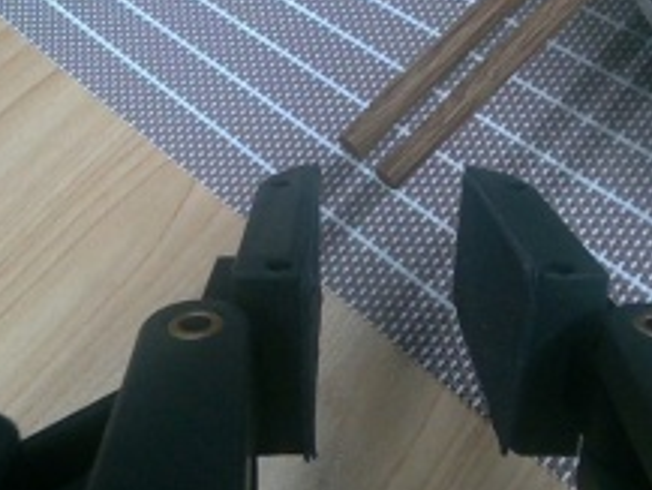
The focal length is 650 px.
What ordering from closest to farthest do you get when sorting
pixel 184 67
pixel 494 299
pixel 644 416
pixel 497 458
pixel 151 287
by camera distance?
pixel 644 416 < pixel 494 299 < pixel 497 458 < pixel 151 287 < pixel 184 67

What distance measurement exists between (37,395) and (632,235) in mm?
125

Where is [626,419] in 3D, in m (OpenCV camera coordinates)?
(0.029, 0.017, 0.063)

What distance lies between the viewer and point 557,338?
76mm

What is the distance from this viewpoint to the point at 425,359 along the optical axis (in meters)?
0.126

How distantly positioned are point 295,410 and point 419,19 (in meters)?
0.108

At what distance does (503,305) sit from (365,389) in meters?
0.050

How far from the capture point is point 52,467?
66 mm

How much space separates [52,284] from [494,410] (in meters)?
0.103

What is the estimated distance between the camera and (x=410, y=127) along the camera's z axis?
0.144 m

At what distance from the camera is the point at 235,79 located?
0.517 feet

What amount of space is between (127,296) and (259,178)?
0.038 m

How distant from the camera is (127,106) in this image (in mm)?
160

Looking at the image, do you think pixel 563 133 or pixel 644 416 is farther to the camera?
pixel 563 133

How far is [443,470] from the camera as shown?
119mm

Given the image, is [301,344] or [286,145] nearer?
[301,344]

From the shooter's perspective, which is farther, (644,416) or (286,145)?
(286,145)

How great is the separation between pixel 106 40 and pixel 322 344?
101 millimetres

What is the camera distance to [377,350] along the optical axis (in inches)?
5.05

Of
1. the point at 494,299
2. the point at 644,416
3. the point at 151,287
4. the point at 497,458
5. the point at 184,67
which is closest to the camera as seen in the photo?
the point at 644,416

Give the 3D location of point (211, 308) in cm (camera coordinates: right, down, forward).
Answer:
(-1.3, 0.7, 7.5)

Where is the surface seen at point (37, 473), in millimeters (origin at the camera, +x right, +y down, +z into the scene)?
(-28, 22, 65)

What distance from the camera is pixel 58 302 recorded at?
5.69 inches
